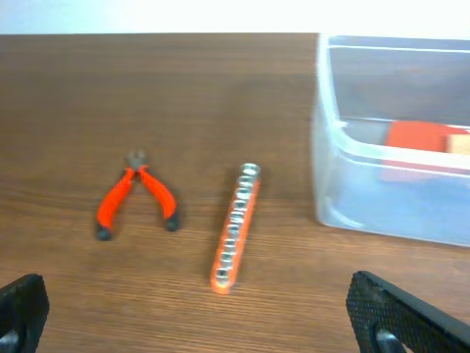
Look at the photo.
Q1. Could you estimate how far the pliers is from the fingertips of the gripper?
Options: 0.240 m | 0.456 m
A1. 0.240 m

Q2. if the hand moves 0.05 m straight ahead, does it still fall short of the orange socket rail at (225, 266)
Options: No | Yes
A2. Yes

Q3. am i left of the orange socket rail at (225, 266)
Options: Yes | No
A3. Yes

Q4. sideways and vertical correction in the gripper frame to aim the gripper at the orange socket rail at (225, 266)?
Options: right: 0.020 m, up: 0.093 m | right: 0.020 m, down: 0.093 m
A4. right: 0.020 m, down: 0.093 m

